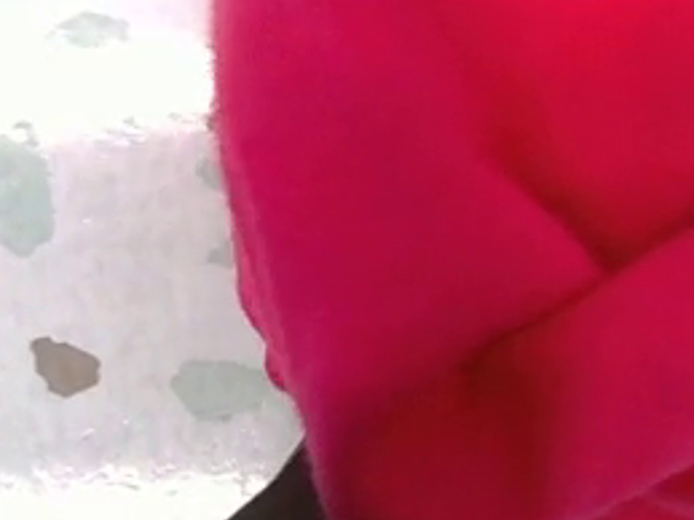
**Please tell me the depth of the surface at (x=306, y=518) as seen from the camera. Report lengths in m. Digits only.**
0.099

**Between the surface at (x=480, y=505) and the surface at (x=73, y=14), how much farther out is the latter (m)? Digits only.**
0.057

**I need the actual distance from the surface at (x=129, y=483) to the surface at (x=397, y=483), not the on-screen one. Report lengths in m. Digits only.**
0.071

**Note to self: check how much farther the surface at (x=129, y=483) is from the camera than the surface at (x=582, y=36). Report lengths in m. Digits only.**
0.038

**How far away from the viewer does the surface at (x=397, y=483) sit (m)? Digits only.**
0.110

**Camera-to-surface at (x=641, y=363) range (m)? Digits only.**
0.118

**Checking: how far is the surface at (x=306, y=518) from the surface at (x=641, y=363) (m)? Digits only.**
0.044

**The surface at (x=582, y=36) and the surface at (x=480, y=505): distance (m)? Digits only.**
0.061

